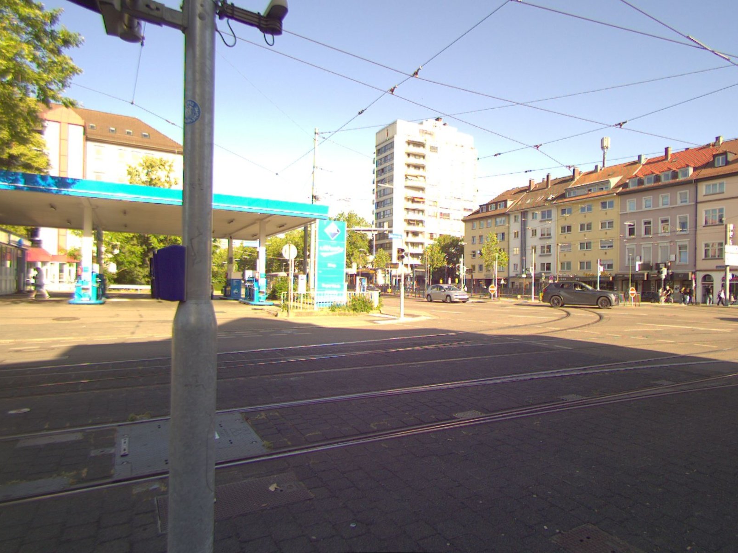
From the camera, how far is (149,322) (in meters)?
14.7

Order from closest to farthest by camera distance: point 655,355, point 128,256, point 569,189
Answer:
point 655,355 → point 128,256 → point 569,189

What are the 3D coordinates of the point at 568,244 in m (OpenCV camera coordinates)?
(30.95, -4.72, 68.89)

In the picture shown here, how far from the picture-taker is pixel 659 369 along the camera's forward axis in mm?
7018

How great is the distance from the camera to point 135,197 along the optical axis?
20350 mm

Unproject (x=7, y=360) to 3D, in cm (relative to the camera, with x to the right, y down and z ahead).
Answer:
(-582, 131, 764)

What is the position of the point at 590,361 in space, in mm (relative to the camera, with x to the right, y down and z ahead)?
(3881, 1440, 7764)

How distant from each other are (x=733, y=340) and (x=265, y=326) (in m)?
13.0

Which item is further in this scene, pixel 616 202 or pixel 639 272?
pixel 616 202

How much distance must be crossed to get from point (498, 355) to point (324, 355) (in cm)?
318

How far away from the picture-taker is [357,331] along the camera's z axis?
12.4 m

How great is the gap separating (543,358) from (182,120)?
24.6 feet

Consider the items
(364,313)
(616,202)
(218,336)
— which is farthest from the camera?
(616,202)

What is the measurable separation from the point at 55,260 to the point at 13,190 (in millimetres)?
31853

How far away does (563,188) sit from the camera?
70.0 metres

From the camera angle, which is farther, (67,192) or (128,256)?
(128,256)

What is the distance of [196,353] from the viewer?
8321mm

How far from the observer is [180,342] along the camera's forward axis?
398 inches

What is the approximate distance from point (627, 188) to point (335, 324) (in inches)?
2318

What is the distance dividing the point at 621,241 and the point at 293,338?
6276 cm

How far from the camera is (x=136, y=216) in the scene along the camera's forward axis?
90.6 feet

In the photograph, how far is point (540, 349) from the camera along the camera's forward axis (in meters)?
9.20
